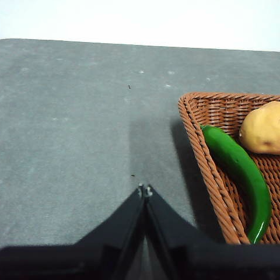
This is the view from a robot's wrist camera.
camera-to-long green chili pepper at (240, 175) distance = 27.4 cm
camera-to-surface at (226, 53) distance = 71.5 cm
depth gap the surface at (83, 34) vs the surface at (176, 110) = 27.4 cm
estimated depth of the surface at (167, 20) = 70.6 cm
